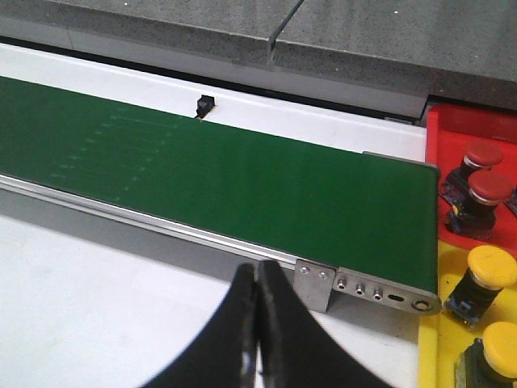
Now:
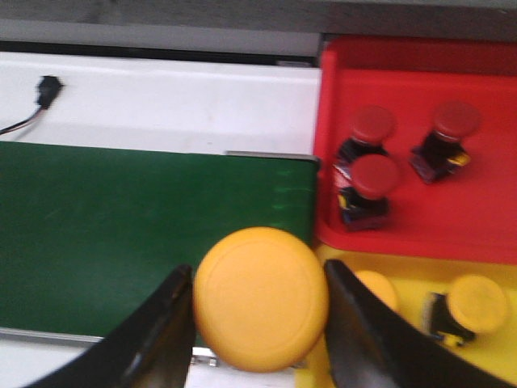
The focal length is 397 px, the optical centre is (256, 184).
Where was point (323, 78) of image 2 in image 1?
[428, 130]
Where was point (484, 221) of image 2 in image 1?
out of view
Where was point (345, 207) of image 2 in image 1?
[457, 215]
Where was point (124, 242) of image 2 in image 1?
[283, 195]
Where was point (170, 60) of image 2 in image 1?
[296, 103]
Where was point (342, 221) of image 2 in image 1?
[452, 231]
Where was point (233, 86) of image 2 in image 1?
[348, 128]
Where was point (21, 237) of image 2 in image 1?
[203, 179]
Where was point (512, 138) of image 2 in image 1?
out of view
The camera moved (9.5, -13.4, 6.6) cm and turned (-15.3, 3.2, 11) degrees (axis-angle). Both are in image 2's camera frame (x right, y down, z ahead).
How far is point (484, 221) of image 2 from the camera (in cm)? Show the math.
Match in image 1: out of view, so can't triangulate
Depth by eye: about 35.6 cm
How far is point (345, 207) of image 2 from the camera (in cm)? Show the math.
Match in image 1: (457, 215)
Lens distortion: small
With the camera's turn undone = (457, 215) rotated by (15.3, -3.2, -11) degrees = (427, 72)
Disparity in y = 72 - 207 = -135 px
Pixels from centre = 72 - 184 = -112 px
Depth = (focal length * move down - pixels from centre * move ahead) / disparity = (397 * (-13.4) - (-112) * 6.6) / (-135) = (-5319.8 - (-739.2)) / (-135) = -4580.6 / (-135) = 33.9 cm
